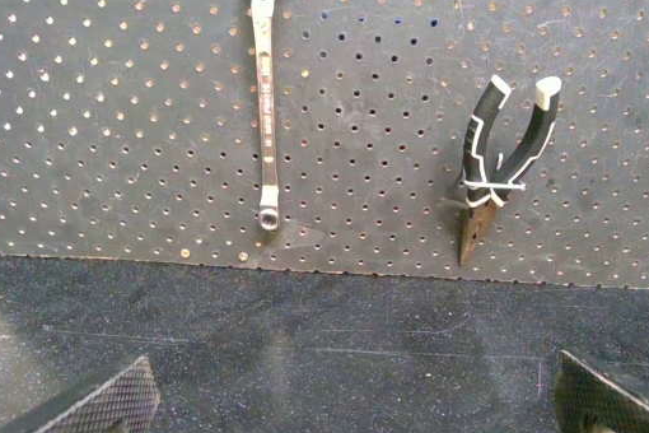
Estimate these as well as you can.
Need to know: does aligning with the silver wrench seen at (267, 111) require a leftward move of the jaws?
Yes.
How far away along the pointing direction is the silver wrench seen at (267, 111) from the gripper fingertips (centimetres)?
24 cm.
